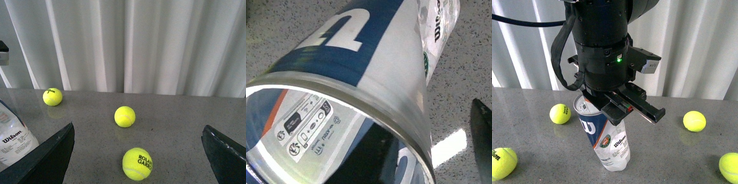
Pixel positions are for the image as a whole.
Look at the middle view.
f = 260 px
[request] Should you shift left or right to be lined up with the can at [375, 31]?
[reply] left
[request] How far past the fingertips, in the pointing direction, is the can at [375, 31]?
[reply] 11 millimetres
